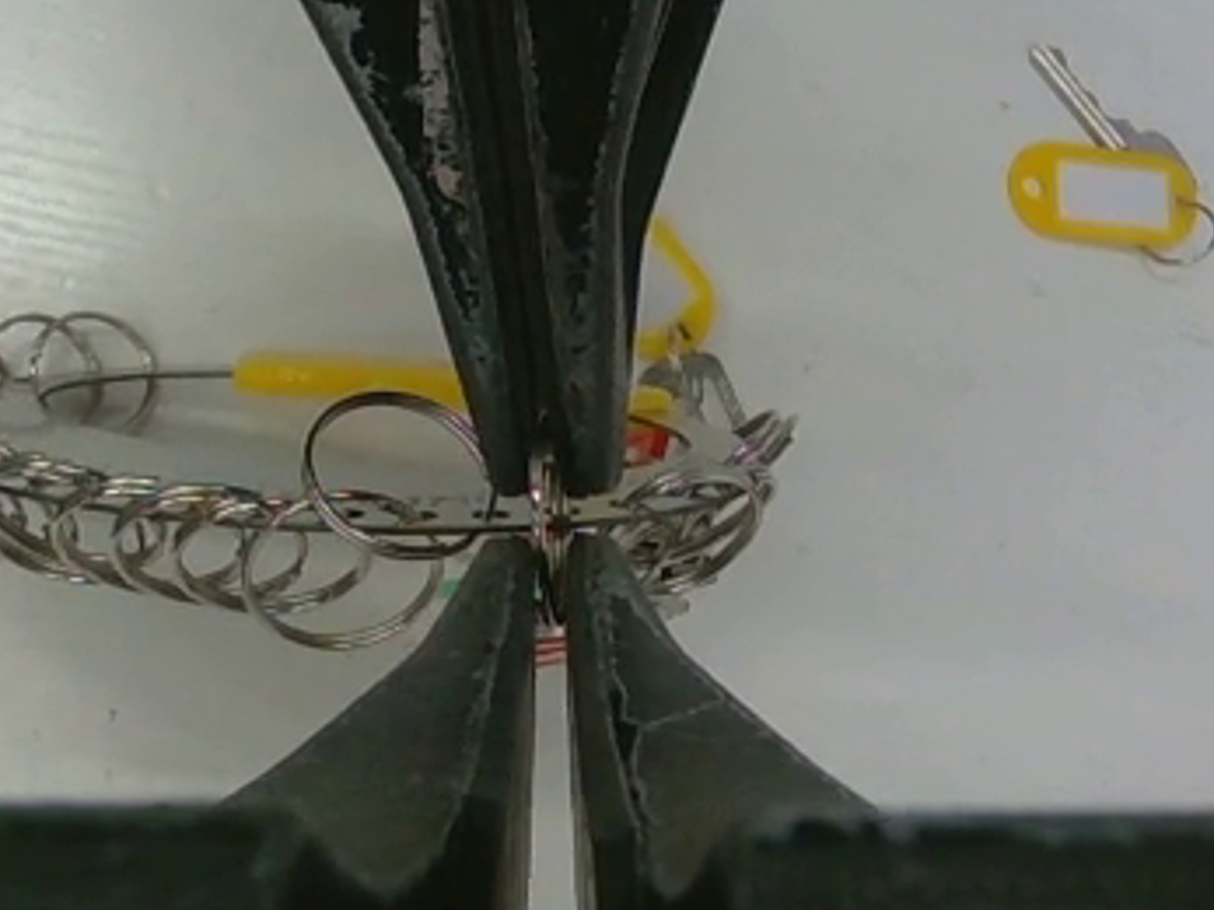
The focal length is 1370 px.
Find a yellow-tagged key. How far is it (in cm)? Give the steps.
Location: (1086, 194)
Opposite edges: (1097, 244), (1106, 153)
Size in pixels = sqrt((1106 - 1097)^2 + (244 - 153)^2) = 91 px
Actual size ≈ 2.2 cm
Depth = focal length * actual size / size in pixels = 1370 * 2.2 / 91 = 33.1 cm
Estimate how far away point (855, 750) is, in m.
0.273
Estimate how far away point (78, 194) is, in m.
0.245
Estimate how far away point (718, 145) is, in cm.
28.6
